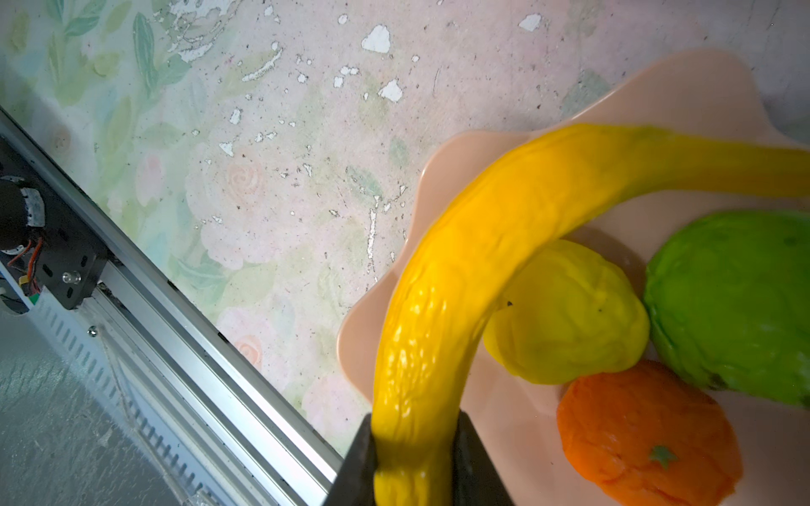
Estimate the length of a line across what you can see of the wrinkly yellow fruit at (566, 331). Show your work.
Actual size ≈ 5.9 cm
Edge pixels: (532, 382), (612, 263)
Apparent size = √((612 - 532)² + (382 - 263)²) = 143 px
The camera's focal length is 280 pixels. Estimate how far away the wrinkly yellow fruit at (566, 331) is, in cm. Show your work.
Distance = focal length × actual size / apparent size = 280 × 5.9 / 143 = 11.6 cm
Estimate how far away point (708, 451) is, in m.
0.12
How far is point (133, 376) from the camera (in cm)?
26.3
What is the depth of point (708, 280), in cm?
10.4
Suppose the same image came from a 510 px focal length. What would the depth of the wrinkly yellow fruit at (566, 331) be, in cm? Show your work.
Distance = focal length × actual size / apparent size = 510 × 5.9 / 143 = 21.0 cm
